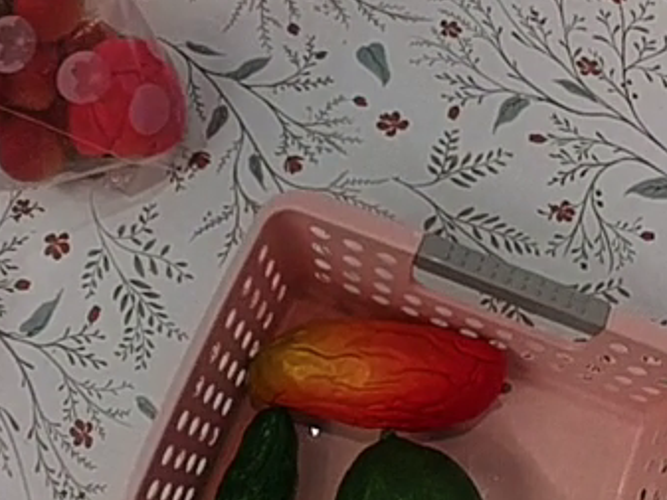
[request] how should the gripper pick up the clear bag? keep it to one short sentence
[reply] pinch a loose fold of the plastic gently so it doesn't tear or squash what's inside.
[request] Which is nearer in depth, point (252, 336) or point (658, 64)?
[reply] point (252, 336)
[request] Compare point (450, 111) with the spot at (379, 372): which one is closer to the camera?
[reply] the spot at (379, 372)
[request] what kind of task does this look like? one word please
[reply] sorting
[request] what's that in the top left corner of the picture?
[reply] clear plastic bag of round red items
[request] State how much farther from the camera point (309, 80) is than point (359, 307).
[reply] 0.059 m
